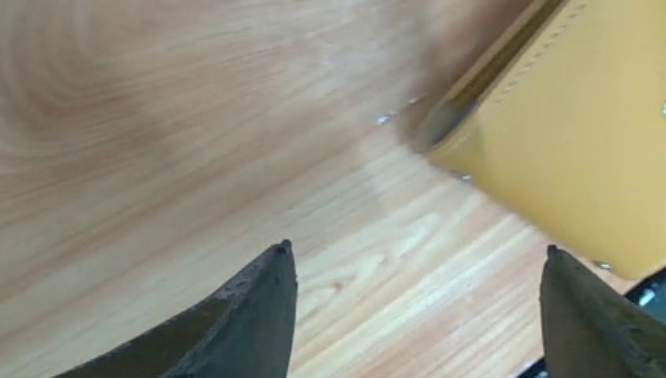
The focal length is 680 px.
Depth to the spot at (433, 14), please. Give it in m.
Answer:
0.173m
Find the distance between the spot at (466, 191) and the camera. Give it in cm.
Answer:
19.9cm
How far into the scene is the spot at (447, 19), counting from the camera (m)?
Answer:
0.175m
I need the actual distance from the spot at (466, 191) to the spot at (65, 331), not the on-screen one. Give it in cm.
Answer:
11.1cm
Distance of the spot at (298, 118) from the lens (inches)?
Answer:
6.7in
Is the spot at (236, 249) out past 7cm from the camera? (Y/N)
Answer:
Y
